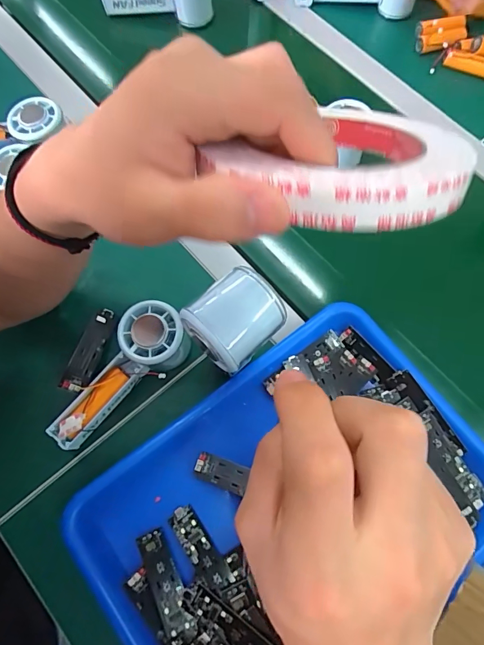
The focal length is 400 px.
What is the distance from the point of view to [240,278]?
27.7 cm

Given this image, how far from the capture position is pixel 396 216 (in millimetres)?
140

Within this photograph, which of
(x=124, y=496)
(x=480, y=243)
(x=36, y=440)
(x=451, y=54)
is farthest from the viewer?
(x=480, y=243)

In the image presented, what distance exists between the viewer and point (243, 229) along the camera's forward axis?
137 millimetres

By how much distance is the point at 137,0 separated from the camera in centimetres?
56.1

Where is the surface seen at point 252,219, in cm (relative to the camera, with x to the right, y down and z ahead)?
(0.4, -3.5, 13.4)

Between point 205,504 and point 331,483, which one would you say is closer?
point 331,483

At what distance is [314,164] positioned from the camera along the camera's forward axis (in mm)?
148

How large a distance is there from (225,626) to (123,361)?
0.23m

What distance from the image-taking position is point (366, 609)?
0.407 ft

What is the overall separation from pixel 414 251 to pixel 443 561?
1.30 metres

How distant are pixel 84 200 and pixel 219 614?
1.042 ft

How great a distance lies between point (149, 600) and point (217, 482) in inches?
4.10

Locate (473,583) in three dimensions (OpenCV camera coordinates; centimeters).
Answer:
(15.6, 17.6, 26.5)

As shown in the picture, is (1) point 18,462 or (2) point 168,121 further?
(1) point 18,462

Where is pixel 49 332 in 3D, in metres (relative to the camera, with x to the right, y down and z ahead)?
(-0.194, 0.010, 0.408)

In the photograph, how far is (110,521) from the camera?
337mm

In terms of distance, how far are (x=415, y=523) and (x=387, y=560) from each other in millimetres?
14

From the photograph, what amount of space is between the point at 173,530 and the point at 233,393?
0.419 ft

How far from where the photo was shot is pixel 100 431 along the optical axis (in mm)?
379

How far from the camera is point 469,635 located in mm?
246

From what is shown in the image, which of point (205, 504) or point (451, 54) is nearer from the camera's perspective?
point (205, 504)

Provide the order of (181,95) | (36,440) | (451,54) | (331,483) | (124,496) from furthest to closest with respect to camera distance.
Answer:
(451,54), (36,440), (124,496), (181,95), (331,483)
